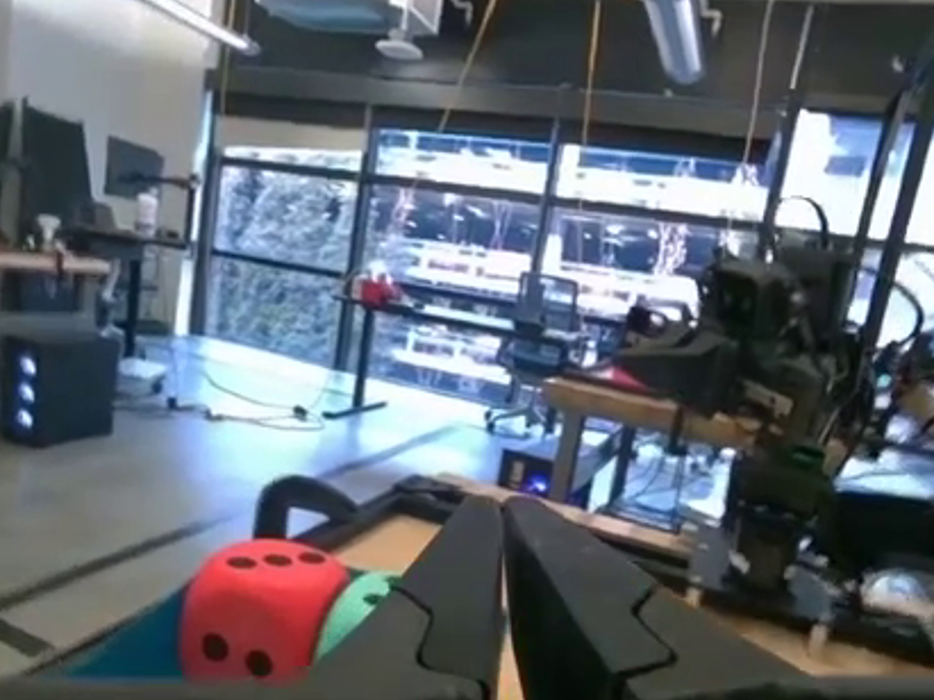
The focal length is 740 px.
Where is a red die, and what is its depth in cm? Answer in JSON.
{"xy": [262, 592], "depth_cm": 39.9}
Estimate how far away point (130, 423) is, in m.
3.94
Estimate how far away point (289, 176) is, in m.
5.19
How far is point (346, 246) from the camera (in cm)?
508.4
